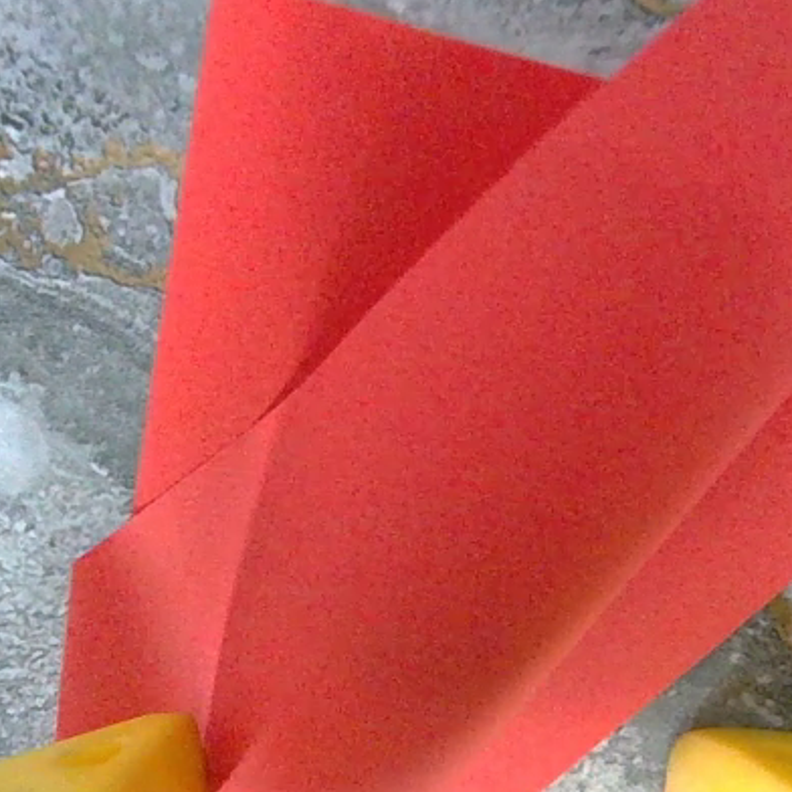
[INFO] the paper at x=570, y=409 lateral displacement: Right 1 cm
